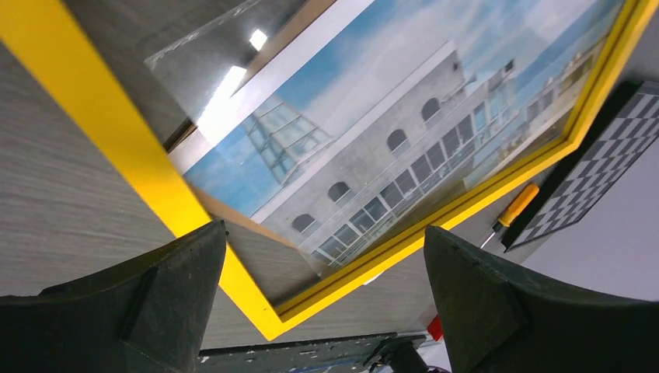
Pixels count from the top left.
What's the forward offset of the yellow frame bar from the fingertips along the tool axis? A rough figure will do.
about 25 mm
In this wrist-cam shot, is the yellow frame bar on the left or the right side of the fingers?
left
